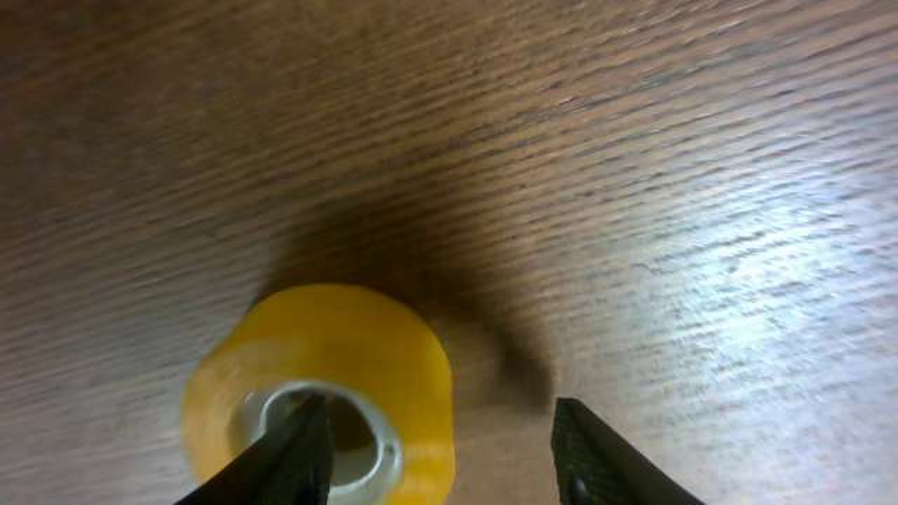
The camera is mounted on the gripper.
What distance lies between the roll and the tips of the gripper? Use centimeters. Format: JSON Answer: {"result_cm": 2.7}
